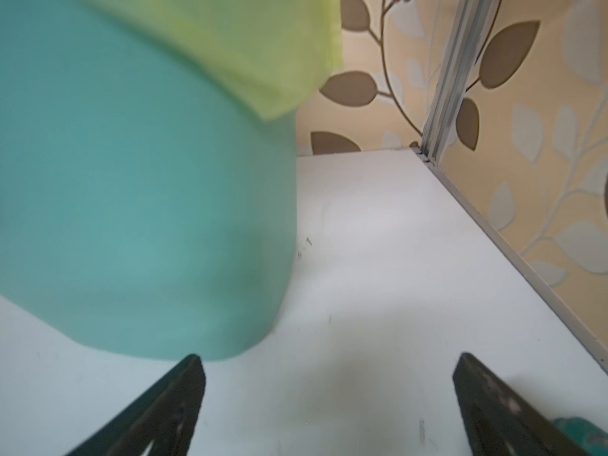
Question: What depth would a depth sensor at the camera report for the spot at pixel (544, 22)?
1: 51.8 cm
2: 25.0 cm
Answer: 2

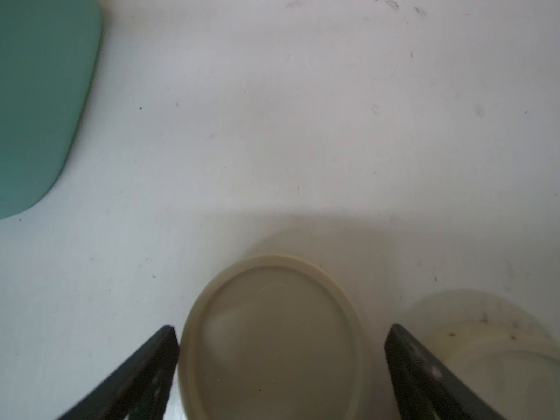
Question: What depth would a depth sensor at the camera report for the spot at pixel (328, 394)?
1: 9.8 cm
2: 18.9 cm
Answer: 1

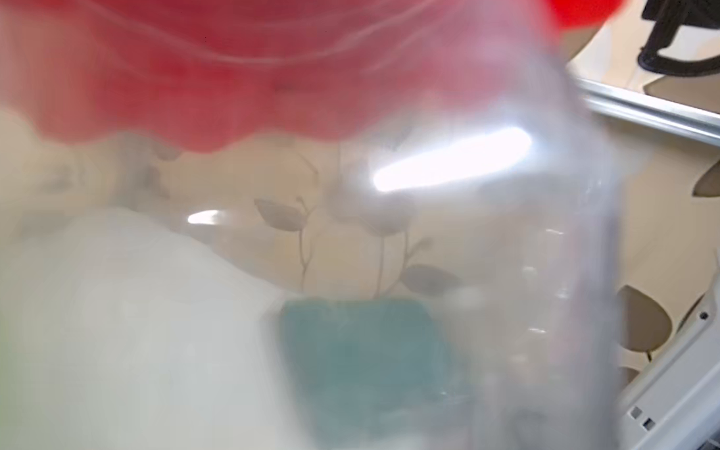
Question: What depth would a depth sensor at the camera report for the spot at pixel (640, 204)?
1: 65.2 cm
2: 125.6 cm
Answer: 1

